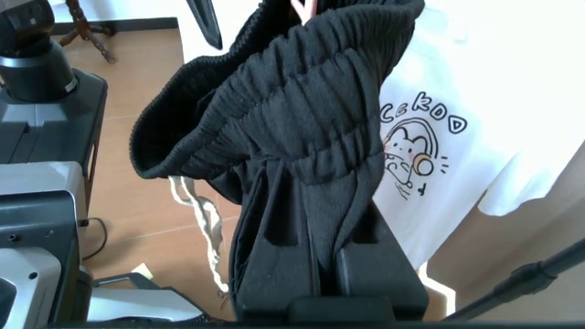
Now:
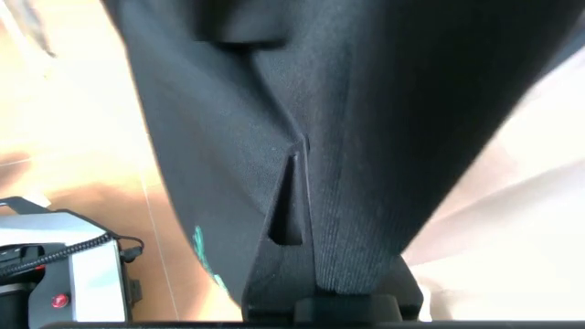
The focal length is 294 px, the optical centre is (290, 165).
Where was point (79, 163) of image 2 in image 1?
[178, 241]
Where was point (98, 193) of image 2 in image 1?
[191, 270]
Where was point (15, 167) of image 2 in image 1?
[131, 242]
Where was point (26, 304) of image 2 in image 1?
out of view
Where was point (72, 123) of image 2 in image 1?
[176, 206]
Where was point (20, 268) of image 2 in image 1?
out of view
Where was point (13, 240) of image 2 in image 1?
[132, 313]
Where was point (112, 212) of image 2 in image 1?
[202, 289]
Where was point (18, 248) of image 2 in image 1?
[135, 320]
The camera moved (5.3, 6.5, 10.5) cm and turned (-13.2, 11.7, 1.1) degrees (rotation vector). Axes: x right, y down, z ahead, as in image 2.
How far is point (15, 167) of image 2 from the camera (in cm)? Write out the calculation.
Match in image 1: (131, 242)
Lens distortion: too large to triangulate
Depth by eye ≈ 100.3 cm
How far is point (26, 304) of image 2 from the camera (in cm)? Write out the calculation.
Match in image 1: out of view, so can't triangulate
Depth by eye ≈ 65.3 cm
